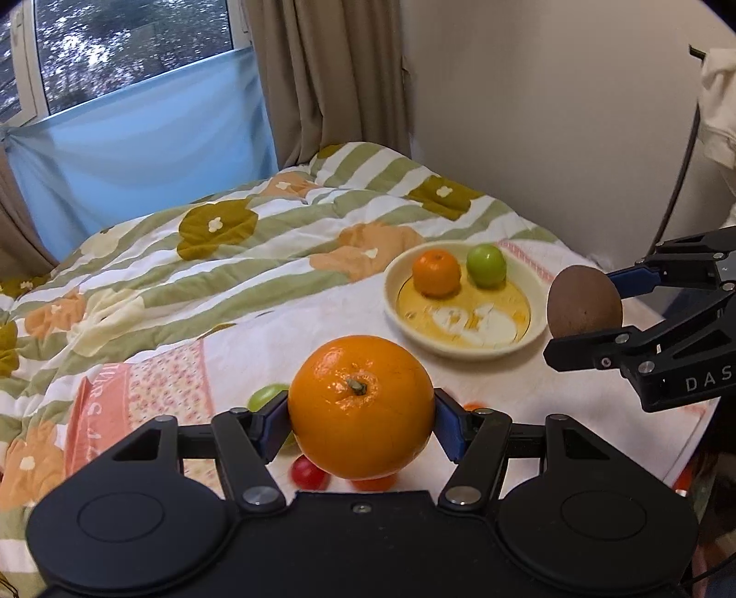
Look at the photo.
Q1. Say the depth of the surface at 285,122. [inches]
A1. 45.8 in

Q2. What is the depth value of the surface at 290,164, in inches?
A2. 51.1 in

Q3. What's the distance from my viewpoint to the surface at 145,354, in inches?
A3. 25.7 in

Q4. For this image, is the surface at 237,464 less than 7 in away from the camera? (yes/no)
A4. yes

Q5. Does the surface at 226,181 appear closer to the camera than the surface at 575,127 in this picture? (yes/no)
A5. no

Q6. Are the camera and the surface at 112,215 separated by more than 20 in? (yes/no)
A6. yes

